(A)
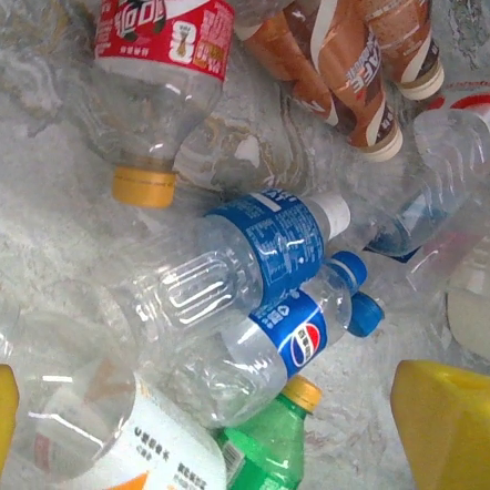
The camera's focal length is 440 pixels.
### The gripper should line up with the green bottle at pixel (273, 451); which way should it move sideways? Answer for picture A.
right

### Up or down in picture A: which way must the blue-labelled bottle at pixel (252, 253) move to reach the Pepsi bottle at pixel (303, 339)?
down

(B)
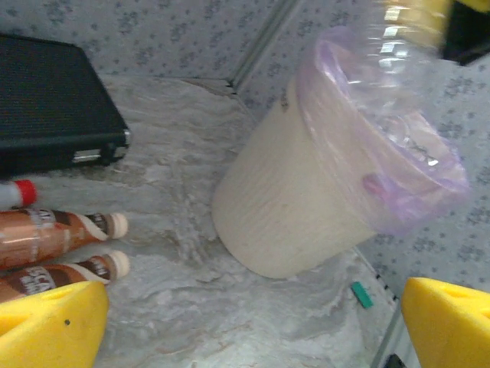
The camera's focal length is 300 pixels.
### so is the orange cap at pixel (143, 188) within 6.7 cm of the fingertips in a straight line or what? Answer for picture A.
no

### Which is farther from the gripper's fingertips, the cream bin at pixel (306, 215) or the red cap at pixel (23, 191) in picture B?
the red cap

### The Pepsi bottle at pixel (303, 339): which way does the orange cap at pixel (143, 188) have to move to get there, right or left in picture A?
right

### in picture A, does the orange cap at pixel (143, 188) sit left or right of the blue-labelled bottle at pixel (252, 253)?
left

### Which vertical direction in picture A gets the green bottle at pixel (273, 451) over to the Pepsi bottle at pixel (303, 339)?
up

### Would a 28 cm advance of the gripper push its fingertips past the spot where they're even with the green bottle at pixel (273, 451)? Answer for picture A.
yes

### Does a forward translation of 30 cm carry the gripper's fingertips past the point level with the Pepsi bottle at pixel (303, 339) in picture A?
yes

